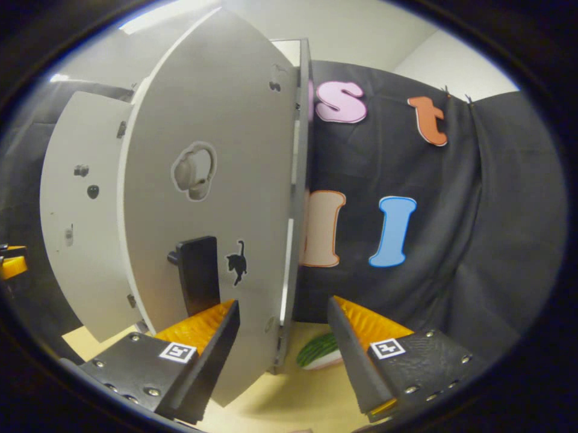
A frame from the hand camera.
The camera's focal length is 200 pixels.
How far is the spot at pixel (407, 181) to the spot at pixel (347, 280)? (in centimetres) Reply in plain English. Straight-line distance, the spot at pixel (407, 181) to the spot at pixel (347, 280): 50.0 cm.
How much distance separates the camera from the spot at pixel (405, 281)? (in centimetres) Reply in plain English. The distance from the camera to the spot at pixel (405, 281) is 68.5 cm.
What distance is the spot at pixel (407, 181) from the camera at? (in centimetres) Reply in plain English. The camera is separated from the spot at pixel (407, 181) by 61.5 cm.
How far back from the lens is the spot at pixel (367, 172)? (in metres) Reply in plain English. From where the picture was taken, the spot at pixel (367, 172) is about 0.632 m away.
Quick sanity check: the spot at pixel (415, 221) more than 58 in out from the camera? No.
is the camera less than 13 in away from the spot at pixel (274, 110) Yes.
